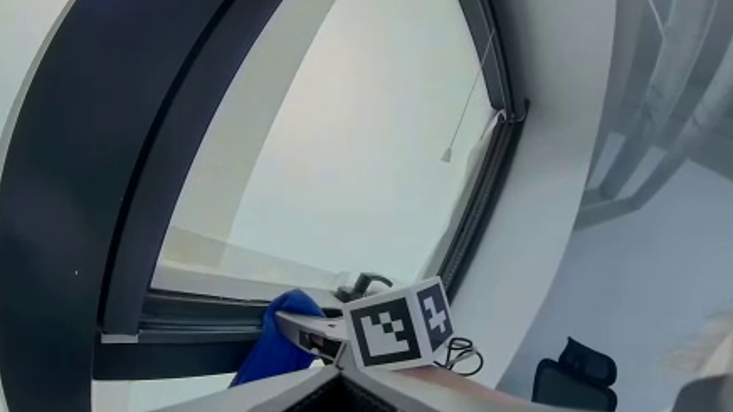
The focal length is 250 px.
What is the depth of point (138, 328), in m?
0.186
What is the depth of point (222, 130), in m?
0.249
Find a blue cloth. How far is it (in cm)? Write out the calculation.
Pixel: (274, 355)
Opposite edges: (260, 336), (311, 359)
Size in pixels = √((311 − 260)² + (359 − 336)²) = 56 px
Physical size ≈ 6.9 cm
Depth = focal length × physical size ÷ size in pixels = 250 × 6.9 ÷ 56 = 30.8 cm
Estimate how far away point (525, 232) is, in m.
0.695
